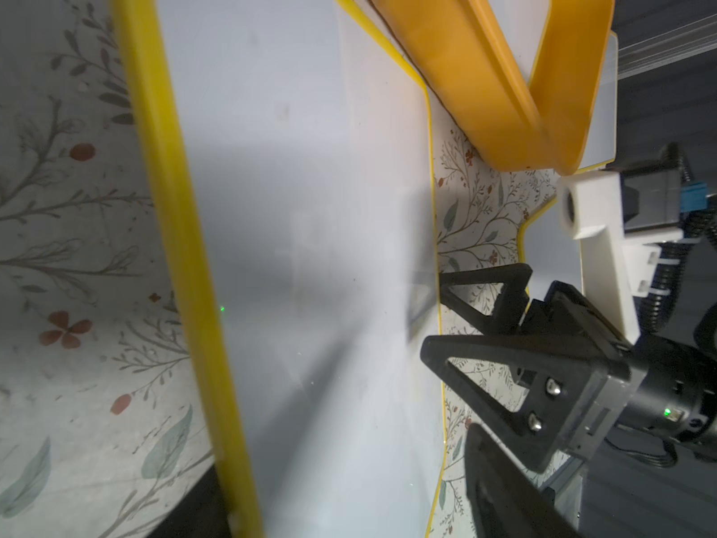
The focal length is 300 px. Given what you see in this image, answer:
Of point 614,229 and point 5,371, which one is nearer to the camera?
point 5,371

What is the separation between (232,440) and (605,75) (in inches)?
29.20

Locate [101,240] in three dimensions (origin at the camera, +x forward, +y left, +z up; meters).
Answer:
(0.122, 0.104, 0.011)

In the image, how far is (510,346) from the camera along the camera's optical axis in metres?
0.146

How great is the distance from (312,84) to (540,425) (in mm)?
168

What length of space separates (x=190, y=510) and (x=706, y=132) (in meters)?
0.824

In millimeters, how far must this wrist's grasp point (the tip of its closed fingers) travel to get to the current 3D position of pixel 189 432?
101

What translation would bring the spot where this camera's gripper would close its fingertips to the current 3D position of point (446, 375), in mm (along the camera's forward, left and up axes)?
(68, -47, -3)

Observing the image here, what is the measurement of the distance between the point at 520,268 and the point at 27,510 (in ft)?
0.956

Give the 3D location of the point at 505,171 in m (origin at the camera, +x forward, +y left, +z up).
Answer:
(0.285, -0.140, 0.087)

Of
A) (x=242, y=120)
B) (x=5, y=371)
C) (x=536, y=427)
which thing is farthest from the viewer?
(x=536, y=427)

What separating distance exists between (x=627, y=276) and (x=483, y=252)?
15.7 centimetres

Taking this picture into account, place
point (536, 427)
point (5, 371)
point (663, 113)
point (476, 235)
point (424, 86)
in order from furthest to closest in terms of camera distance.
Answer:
point (663, 113)
point (476, 235)
point (424, 86)
point (536, 427)
point (5, 371)

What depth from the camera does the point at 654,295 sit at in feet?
0.555

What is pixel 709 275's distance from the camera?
507mm

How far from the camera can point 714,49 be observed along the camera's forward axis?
51.3 centimetres

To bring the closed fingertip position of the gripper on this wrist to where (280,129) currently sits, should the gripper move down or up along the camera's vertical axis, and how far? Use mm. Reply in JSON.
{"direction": "up", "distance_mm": 86}

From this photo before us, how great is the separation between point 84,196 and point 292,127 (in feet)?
0.309

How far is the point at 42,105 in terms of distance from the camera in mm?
110

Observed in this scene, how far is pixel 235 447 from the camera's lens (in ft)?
0.255

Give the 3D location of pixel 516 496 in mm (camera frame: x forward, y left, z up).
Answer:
(66, -35, -47)

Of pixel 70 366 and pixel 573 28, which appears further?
pixel 573 28

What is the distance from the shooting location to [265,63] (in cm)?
7.5

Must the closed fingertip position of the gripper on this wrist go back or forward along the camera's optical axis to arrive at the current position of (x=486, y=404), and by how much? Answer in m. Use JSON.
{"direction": "forward", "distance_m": 0.062}

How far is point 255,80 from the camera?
7.1 cm

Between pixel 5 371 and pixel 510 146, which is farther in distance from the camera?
pixel 510 146

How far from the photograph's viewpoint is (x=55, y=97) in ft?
0.366
